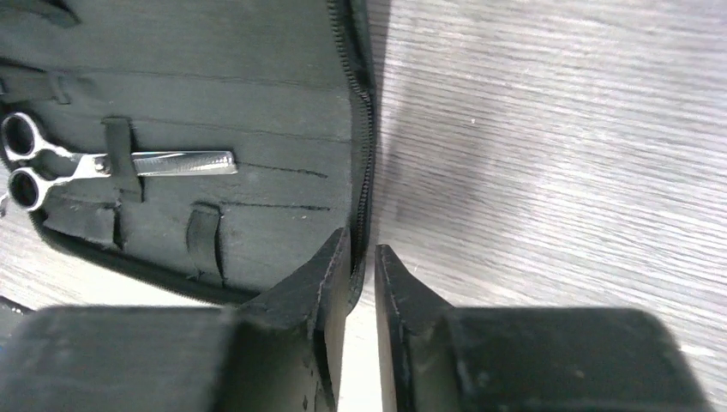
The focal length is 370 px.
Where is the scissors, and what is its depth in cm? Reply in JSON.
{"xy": [21, 130], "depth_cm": 19.8}
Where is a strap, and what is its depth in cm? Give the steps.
Pixel: (127, 182)
Edge pixels: (114, 118), (130, 200)
Apparent span = √((130 − 114)² + (200 − 118)²) = 84 px
Physical span ≈ 4.2 cm
Depth = focal length × physical span ÷ apparent span = 370 × 4.2 ÷ 84 = 18.5 cm
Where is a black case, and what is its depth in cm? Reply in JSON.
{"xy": [238, 76], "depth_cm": 15.1}
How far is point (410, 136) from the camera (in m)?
0.14
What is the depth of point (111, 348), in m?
0.03
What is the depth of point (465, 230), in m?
0.15
